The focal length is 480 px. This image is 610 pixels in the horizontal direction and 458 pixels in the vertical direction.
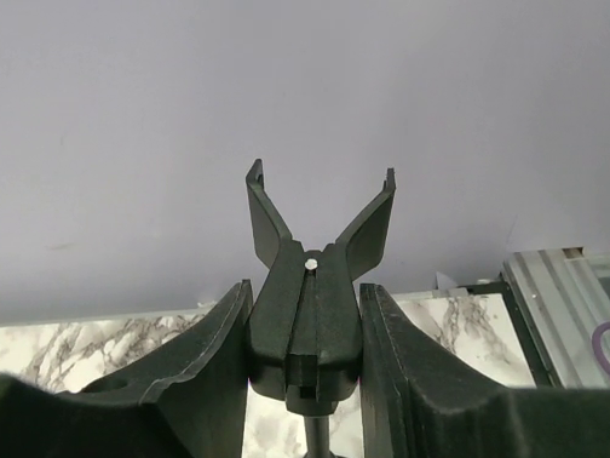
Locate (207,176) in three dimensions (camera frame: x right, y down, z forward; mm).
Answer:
(-90, -49, 446)

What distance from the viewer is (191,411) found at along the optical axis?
72 millimetres

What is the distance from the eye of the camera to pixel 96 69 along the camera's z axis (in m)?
0.375

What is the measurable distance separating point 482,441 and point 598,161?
1.624 feet

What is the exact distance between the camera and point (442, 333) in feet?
1.567

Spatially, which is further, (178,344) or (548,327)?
(548,327)

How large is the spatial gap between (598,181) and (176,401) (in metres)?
0.516

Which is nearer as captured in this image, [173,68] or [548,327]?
[173,68]

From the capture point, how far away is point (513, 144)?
43.2 cm

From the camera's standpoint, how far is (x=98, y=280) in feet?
1.759

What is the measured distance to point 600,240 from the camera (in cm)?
52.5

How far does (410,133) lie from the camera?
0.420 metres

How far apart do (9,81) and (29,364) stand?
0.278 metres

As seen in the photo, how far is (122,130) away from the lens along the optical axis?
0.412 meters

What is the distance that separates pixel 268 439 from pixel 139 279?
0.232m

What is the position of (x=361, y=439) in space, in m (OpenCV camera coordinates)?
(0.049, 0.183, 0.407)

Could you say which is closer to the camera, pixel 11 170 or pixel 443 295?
pixel 11 170
